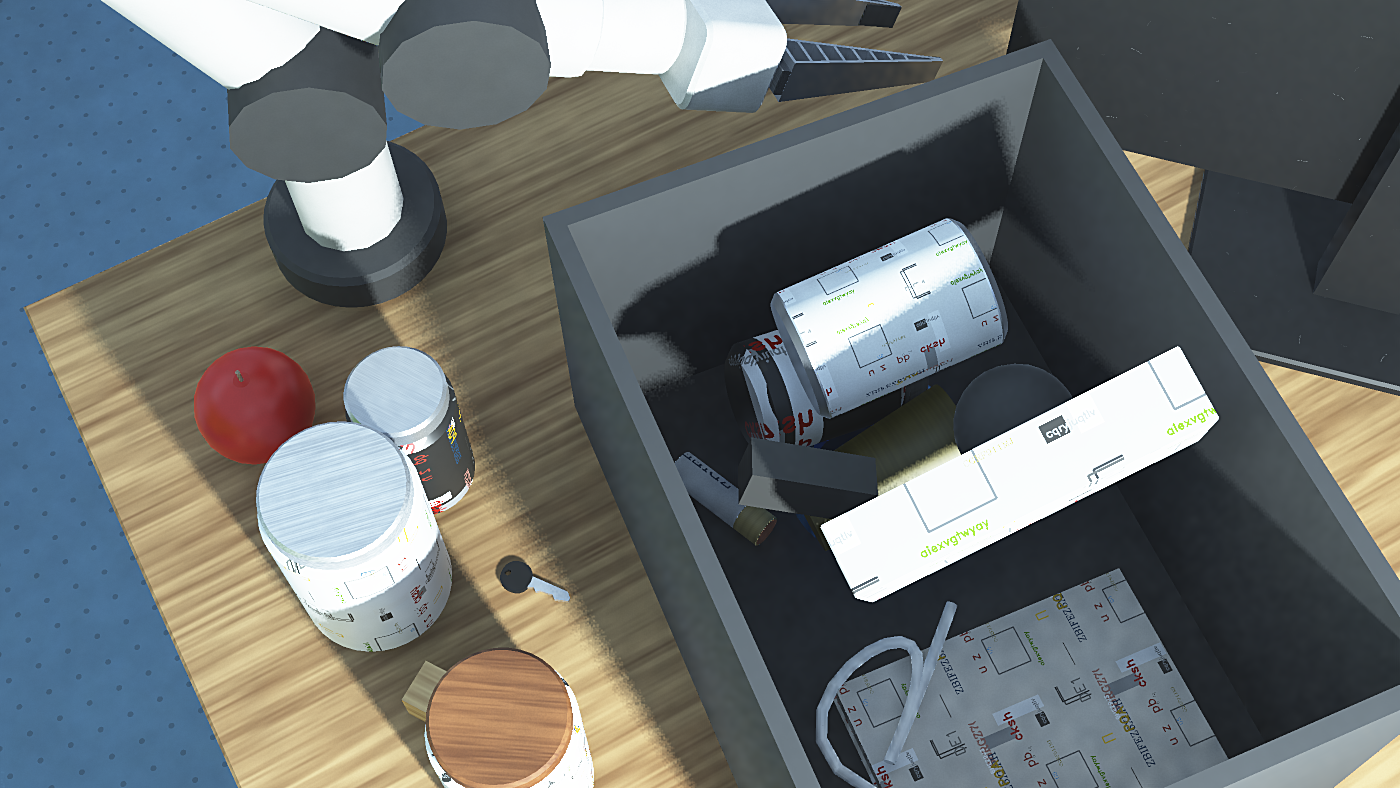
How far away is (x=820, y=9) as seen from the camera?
3.479 ft

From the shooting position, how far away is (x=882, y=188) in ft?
3.273

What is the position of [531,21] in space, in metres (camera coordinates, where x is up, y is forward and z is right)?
(0.193, 0.891, -0.087)

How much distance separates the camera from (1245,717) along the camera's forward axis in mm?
997

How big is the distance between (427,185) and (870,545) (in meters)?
0.463

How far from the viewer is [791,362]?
3.154 ft

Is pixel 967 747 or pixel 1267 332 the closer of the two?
pixel 967 747

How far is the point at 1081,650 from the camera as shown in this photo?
0.994m

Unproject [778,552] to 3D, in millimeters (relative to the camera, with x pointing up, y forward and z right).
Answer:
(-97, 1047, 48)

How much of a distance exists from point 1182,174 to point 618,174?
385 mm

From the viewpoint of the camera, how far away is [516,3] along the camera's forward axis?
88.6cm

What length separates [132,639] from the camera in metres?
1.804

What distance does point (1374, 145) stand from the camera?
3.339ft

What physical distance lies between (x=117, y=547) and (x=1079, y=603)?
1.199 m

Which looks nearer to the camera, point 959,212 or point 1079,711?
point 1079,711

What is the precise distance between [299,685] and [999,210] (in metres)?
0.517
